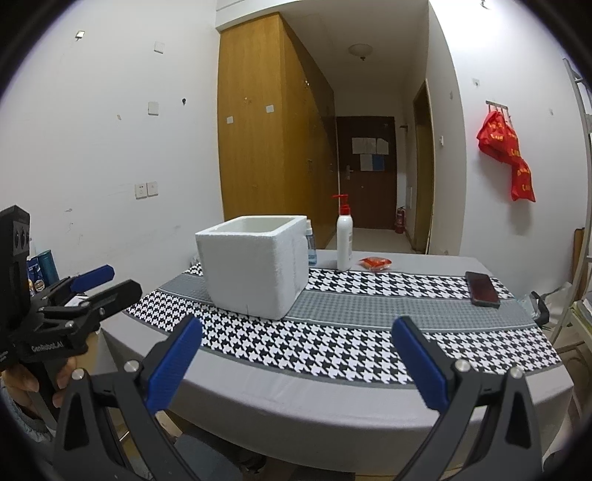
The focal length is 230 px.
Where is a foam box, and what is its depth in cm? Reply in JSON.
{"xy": [254, 259], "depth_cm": 37.4}
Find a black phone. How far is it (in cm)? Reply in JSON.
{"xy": [481, 291], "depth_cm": 39.2}
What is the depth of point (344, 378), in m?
0.27
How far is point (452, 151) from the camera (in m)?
1.27
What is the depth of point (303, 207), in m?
2.08
